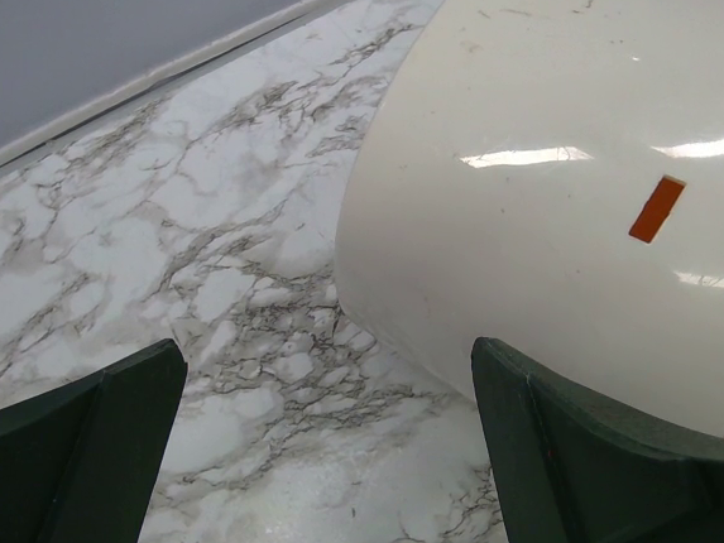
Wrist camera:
closest to lens, the spot at (235, 17) or the spot at (671, 432) - the spot at (671, 432)
camera depth of the spot at (706, 71) - 172 mm
depth at the spot at (67, 184) - 495 mm
range delta the spot at (584, 85) minus the spot at (583, 480) - 99 mm
direct distance the spot at (583, 480)–the spot at (67, 184) - 547 mm
